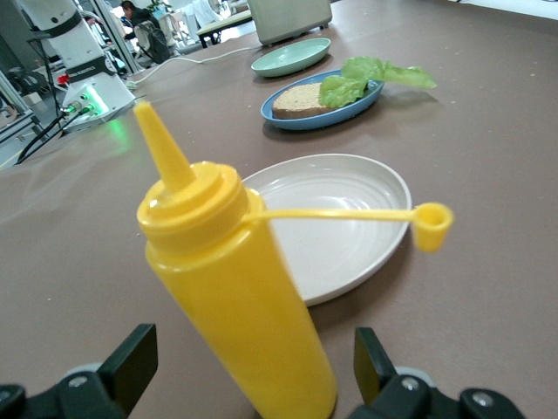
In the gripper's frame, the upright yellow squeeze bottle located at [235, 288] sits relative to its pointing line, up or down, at 0.040 metres up.
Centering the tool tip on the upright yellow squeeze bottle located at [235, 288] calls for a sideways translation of 0.005 metres to the left.
